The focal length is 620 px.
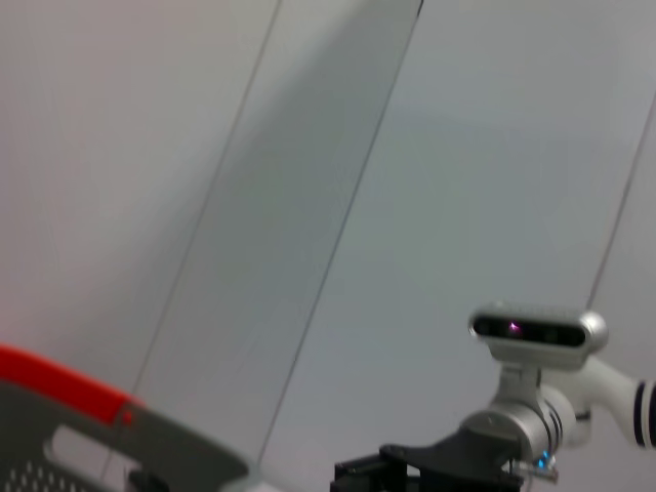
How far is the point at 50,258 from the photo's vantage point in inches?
20.40

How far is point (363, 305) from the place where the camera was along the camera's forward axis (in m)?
0.975

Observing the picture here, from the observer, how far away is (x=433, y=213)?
3.153ft

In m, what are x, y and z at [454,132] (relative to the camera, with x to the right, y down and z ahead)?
(0.207, -0.182, 0.973)

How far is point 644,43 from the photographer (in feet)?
2.934

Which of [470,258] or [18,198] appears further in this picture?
[470,258]

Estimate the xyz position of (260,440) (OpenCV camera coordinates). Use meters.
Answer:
(-0.095, 0.301, 0.990)

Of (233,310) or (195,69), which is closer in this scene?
(195,69)

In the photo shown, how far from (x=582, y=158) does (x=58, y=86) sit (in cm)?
70.3

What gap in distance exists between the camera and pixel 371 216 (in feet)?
3.271

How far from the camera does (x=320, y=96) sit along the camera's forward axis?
3.181 feet

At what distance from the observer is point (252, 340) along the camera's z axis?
1025 mm

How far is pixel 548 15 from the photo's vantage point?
0.953 meters

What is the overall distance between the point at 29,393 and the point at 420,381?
1.928ft

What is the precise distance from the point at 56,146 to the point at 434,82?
663 millimetres

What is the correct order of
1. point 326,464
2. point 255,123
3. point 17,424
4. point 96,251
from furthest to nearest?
point 326,464, point 255,123, point 96,251, point 17,424

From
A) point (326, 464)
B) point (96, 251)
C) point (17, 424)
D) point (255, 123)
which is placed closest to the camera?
point (17, 424)

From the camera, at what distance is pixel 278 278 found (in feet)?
3.373

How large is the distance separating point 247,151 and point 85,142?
33.2cm

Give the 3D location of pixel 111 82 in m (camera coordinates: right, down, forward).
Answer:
(-0.178, -0.142, 0.534)

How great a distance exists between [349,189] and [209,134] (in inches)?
15.22

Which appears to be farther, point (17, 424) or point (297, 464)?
point (297, 464)

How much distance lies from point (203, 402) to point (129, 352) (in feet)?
1.413
